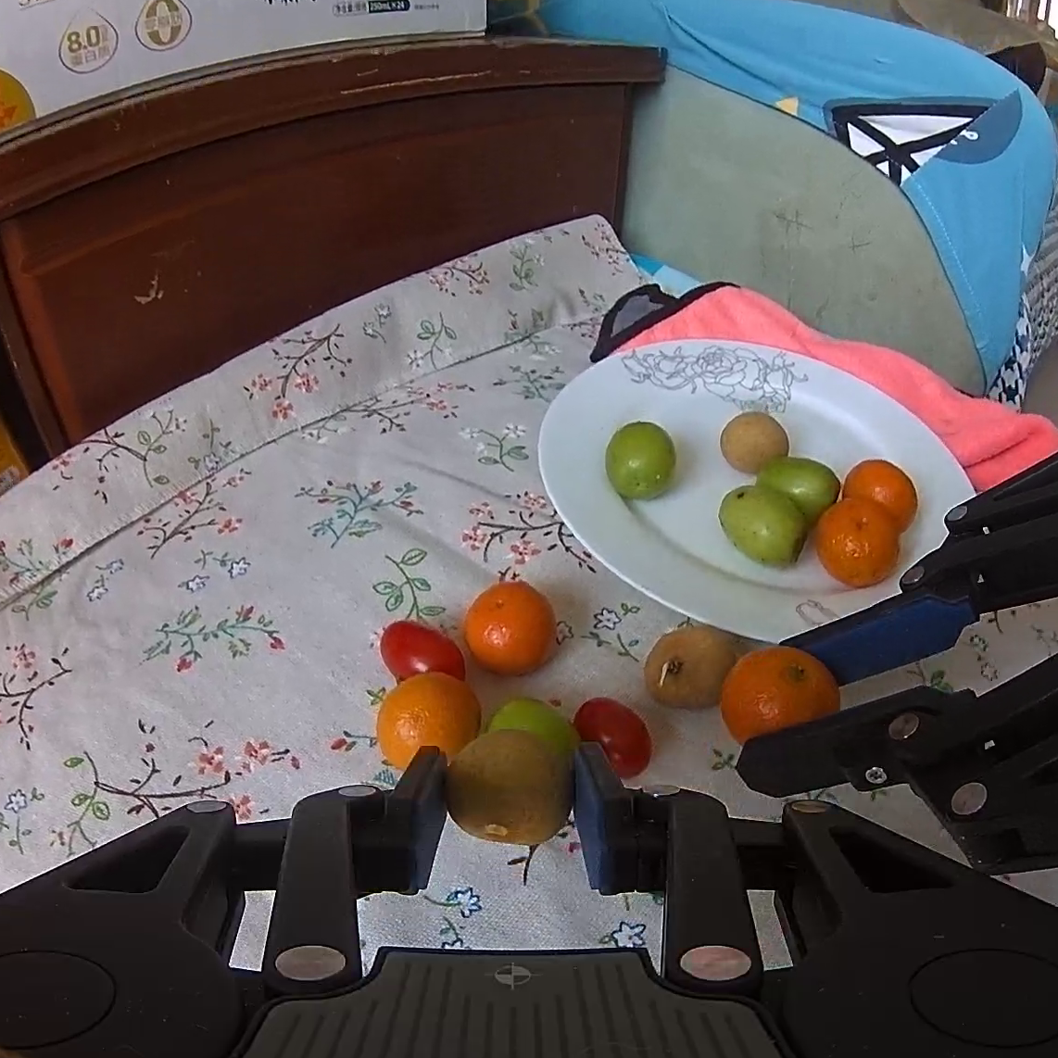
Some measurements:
Which is the more faraway one, the brown kiwi at <686, 667> or the wooden headboard?
The wooden headboard, it's more distant.
Width of the green fruit at <640, 449> please. Report lengths in inches.
Maybe 1.1 in.
